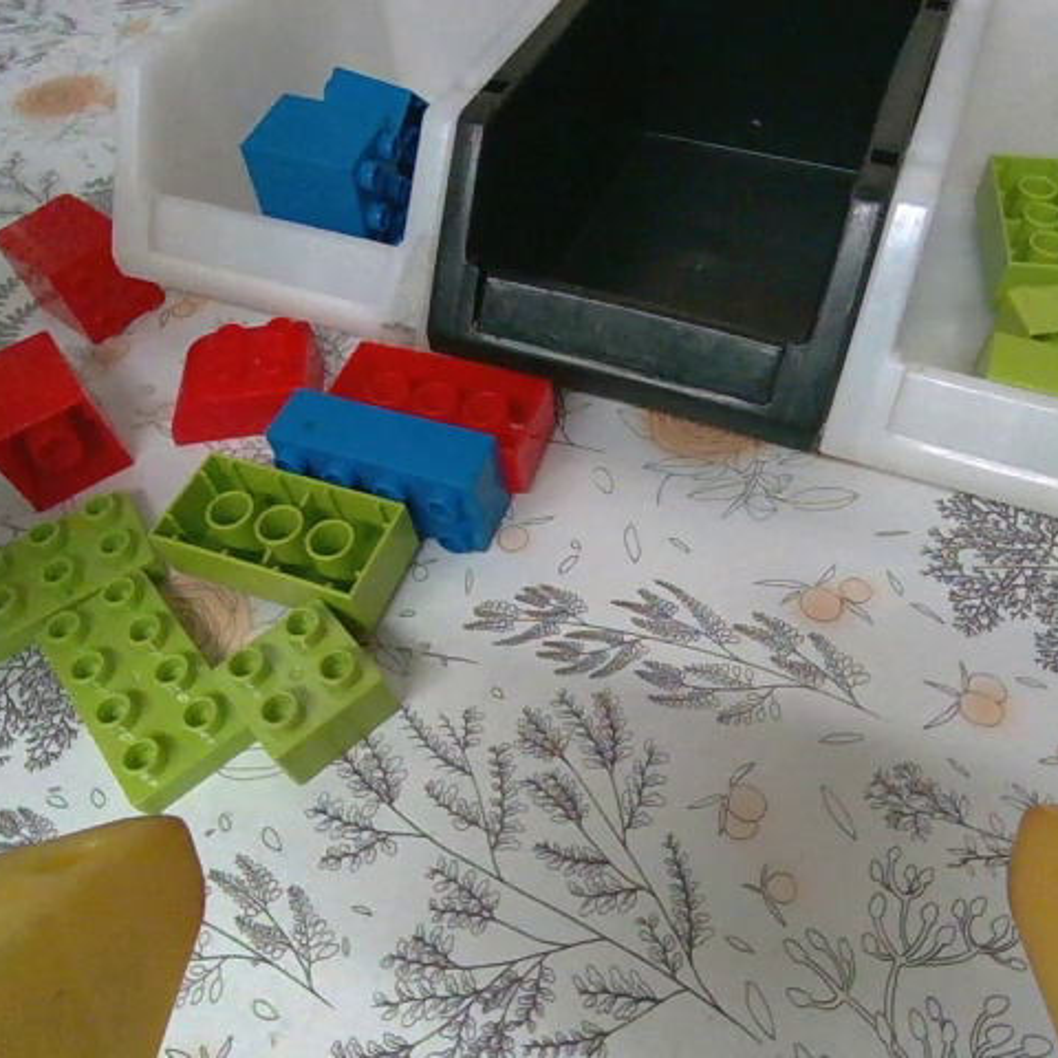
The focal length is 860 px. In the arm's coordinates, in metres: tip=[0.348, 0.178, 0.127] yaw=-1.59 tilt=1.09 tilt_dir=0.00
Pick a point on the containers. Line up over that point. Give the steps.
Containers: pixel (633, 353)
Going straight down, the gripper lands at: (628, 1012)
Offset right in the image ≈ 0.009 m
Offset up in the image ≈ 0.159 m
Image right, in the arm's axes = (cos(yaw), sin(yaw)) = (cos(-1.59), sin(-1.59)) = (-0.019, -1.000)
Image up, in the arm's axes = (-sin(yaw), cos(yaw)) = (1.000, -0.019)
Move = offset right × image right + offset up × image up = 0.009 × (-0.019, -1.000) + 0.159 × (1.000, -0.019) = (0.159, -0.012) m
Target = tip + move = (0.348, 0.178) + (0.159, -0.012) = (0.507, 0.166) m
Length of the move = √(0.159² + (-0.012)²) = 0.159 m
Lined up before the move (within 0.02 m)? 0.159 ≥ 0.02, so no
